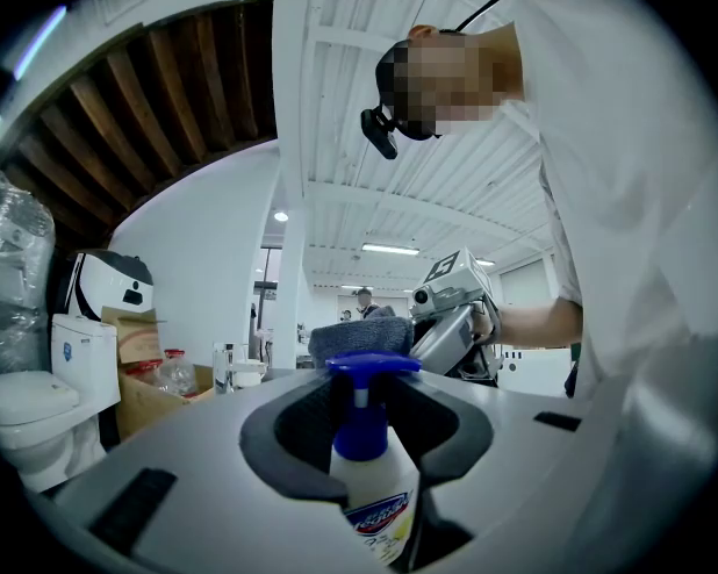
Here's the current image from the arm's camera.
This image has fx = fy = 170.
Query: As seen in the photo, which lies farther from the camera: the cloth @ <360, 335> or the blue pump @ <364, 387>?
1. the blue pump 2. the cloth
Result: 2
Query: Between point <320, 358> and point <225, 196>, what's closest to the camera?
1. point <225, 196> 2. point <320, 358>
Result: 2
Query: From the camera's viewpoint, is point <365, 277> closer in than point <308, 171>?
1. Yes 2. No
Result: 2
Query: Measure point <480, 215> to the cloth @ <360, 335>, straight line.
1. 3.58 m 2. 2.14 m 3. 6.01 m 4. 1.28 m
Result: 1
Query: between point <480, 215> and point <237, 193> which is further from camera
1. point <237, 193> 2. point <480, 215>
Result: 2
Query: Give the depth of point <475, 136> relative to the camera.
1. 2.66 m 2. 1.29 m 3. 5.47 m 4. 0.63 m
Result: 2
